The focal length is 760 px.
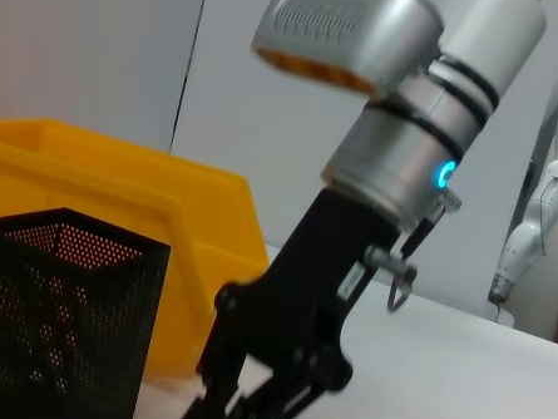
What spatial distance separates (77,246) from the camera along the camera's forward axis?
0.41m

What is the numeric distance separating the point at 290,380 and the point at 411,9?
17.6cm

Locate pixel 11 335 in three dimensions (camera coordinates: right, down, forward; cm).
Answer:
(-12.2, 5.7, 34.9)

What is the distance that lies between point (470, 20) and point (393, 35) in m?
0.08

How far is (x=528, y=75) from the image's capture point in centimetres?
80.6

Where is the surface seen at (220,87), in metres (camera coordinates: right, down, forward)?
(-0.071, -0.148, 0.917)

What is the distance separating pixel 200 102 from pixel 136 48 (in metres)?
0.14

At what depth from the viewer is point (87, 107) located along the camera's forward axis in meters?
0.76

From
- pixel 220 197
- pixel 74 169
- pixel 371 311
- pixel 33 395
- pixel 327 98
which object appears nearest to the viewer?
pixel 33 395

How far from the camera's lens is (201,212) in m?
0.59

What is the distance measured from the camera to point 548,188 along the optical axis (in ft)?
7.45

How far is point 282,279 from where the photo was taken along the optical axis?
369mm

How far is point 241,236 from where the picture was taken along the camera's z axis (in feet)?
1.94

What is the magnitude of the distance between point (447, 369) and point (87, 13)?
1.488ft

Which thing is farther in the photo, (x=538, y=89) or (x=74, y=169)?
(x=538, y=89)

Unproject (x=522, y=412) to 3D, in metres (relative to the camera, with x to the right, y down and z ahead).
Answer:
(0.185, 0.154, 0.601)

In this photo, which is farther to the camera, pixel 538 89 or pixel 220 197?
pixel 538 89

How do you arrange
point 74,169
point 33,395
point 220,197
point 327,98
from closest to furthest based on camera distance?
1. point 33,395
2. point 74,169
3. point 220,197
4. point 327,98

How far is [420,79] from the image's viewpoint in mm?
380

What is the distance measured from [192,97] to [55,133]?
33.7cm

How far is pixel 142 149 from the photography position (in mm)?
596

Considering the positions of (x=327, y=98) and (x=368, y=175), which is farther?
(x=327, y=98)

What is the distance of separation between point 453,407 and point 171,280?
24.3cm
